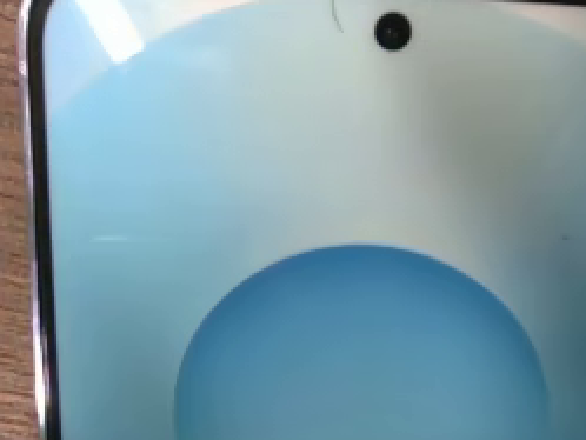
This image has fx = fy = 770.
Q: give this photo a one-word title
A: smartphone
Q: Could you estimate how far the spot at pixel (x=107, y=12) is from the camera?
A: 3.0 inches
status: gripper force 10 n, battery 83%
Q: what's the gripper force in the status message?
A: the gripper force is 10 n.
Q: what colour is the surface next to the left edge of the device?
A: brown
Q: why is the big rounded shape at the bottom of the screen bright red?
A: it's not red, the rounded shape is blue.
